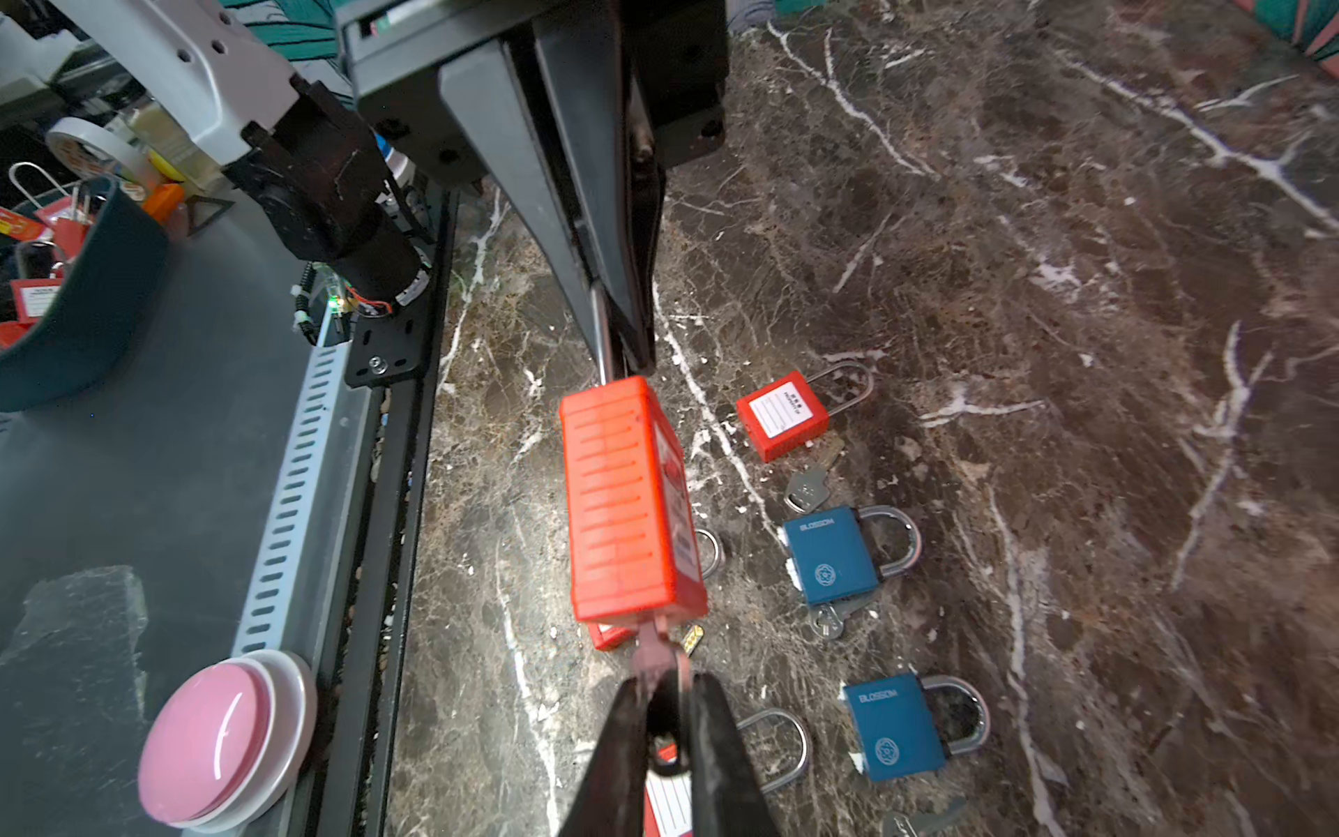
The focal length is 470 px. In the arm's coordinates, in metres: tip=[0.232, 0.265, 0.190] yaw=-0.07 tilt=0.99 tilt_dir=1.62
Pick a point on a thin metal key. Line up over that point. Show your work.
Thin metal key: at (806, 489)
Going straight down, the gripper lands at: (658, 700)
Gap right in the image ≈ 0.061 m
Gap up in the image ≈ 0.109 m
Image right, in the arm's axes = (cos(yaw), sin(yaw)) = (cos(-0.07), sin(-0.07)) = (0.998, -0.070)
Image up, in the arm's axes = (-sin(yaw), cos(yaw)) = (0.070, 0.998)
Move = gap right × image right + gap up × image up = 0.061 × (0.998, -0.070) + 0.109 × (0.070, 0.998) = (0.069, 0.105) m
Goal = tip + move = (0.232, 0.265) + (0.069, 0.105) = (0.301, 0.370) m
Distance to move = √(0.069² + 0.105²) = 0.126 m
Lined up to begin with (within 0.02 m)? 0.126 ≥ 0.02, so no
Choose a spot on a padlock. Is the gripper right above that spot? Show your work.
Padlock: at (904, 748)
Going straight down, the gripper lands at: (658, 700)
Gap right in the image ≈ 0.085 m
Gap up in the image ≈ -0.016 m
Image right, in the arm's axes = (cos(yaw), sin(yaw)) = (cos(-0.07), sin(-0.07)) = (0.998, -0.070)
Image up, in the arm's axes = (-sin(yaw), cos(yaw)) = (0.070, 0.998)
Move = gap right × image right + gap up × image up = 0.085 × (0.998, -0.070) + (-0.016) × (0.070, 0.998) = (0.084, -0.022) m
Goal = tip + move = (0.232, 0.265) + (0.084, -0.022) = (0.316, 0.243) m
Distance to move = √(0.084² + (-0.022)²) = 0.087 m
Lined up (within 0.02 m)? 0.087 ≥ 0.02, so no
